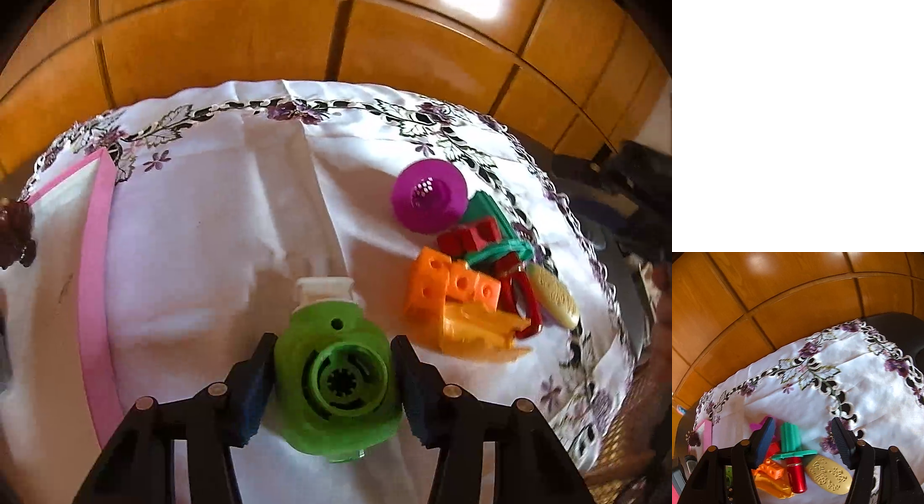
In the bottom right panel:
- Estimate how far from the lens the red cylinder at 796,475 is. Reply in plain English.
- Maybe 12.9 centimetres.
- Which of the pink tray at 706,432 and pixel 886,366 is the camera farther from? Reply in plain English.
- The farther one is the pink tray at 706,432.
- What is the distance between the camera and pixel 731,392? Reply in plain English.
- Depth: 36.1 centimetres.
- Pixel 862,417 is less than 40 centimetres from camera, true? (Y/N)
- Y
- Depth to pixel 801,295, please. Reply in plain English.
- It's roughly 32.0 centimetres from the lens.
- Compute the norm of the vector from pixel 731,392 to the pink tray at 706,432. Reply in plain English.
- That's roughly 16.5 centimetres.
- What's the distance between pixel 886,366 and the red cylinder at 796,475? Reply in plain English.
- Close to 26.0 centimetres.
